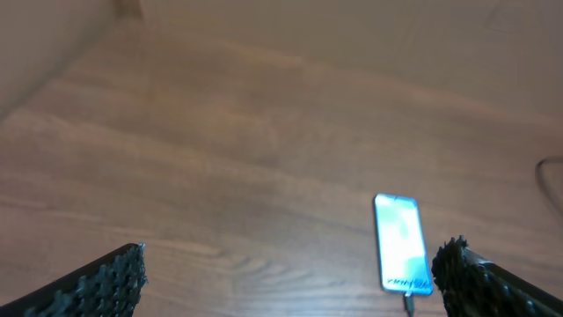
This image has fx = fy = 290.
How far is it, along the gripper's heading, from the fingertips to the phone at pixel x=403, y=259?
Approximately 10.1 inches.
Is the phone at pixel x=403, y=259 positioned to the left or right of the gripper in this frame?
Right.
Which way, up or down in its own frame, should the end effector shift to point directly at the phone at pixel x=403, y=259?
Down.
